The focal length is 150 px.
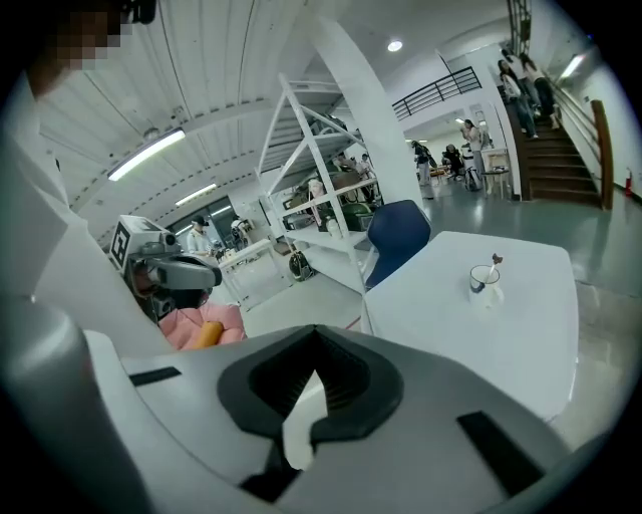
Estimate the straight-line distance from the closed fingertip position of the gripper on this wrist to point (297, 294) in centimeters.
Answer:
207.0

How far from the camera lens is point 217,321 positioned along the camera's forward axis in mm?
977

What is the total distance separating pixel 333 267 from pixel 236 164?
413.2 centimetres

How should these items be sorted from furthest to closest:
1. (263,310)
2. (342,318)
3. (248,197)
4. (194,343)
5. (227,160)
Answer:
(248,197)
(227,160)
(263,310)
(342,318)
(194,343)

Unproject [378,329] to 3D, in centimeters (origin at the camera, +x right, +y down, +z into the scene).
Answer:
(21.7, 27.6, 50.4)

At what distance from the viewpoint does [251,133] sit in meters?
2.580

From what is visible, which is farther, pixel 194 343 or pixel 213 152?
pixel 213 152

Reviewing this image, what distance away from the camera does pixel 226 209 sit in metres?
4.832

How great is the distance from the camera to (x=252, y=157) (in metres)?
3.705

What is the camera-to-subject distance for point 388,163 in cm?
100.9

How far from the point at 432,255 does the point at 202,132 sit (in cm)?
347.7

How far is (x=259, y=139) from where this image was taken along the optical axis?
295.1cm

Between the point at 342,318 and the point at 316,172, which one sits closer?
the point at 342,318

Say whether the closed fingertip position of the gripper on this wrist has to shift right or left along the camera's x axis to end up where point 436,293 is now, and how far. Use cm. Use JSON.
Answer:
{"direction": "right", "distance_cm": 38.6}

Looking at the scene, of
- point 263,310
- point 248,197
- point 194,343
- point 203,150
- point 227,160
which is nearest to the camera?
point 194,343

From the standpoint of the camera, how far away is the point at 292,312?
1763 millimetres

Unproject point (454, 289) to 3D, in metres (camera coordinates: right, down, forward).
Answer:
(0.434, 0.113, 0.387)

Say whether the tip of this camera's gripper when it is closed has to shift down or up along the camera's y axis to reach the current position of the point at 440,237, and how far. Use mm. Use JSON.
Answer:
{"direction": "up", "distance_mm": 143}

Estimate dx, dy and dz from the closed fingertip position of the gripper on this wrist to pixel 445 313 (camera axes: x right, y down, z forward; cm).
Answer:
(36.1, 11.3, 23.1)

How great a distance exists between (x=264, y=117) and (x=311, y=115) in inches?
87.36

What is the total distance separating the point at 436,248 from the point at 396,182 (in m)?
0.690

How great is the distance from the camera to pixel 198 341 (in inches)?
32.95

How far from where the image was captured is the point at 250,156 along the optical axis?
11.798 feet

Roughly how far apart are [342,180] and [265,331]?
1.768 m

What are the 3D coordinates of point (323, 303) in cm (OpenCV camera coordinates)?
(4.7, 57.2, 171.5)

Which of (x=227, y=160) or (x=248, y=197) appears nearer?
(x=227, y=160)

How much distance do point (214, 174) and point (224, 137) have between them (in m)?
1.700
